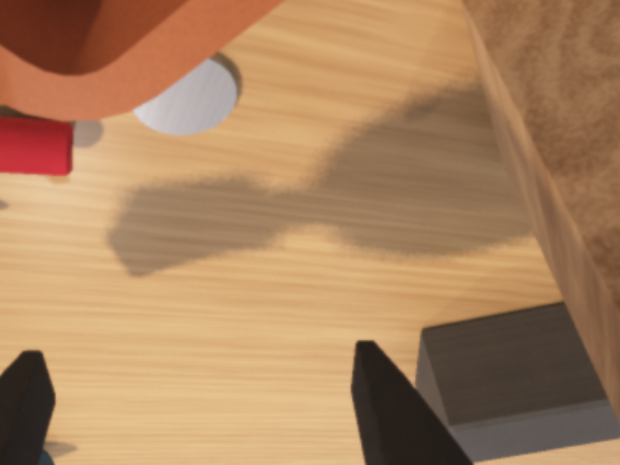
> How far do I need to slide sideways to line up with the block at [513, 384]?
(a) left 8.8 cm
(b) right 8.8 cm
b
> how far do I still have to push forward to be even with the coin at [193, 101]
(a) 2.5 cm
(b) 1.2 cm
b
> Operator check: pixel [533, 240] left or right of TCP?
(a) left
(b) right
b
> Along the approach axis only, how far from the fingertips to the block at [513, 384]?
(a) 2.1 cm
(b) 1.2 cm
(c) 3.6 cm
c
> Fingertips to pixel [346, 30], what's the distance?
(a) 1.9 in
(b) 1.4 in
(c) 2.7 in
c
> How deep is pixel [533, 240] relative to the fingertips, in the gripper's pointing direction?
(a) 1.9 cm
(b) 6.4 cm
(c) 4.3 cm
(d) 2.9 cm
c
